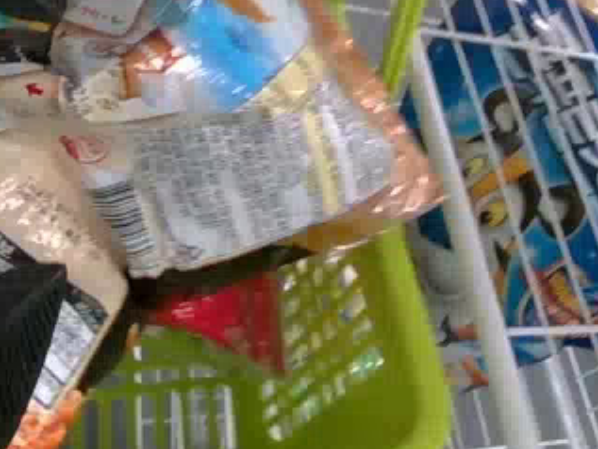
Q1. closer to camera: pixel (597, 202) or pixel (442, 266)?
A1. pixel (597, 202)

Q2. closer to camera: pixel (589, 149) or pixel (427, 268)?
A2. pixel (589, 149)

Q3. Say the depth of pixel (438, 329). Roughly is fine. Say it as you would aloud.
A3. five hundred thirty-five millimetres

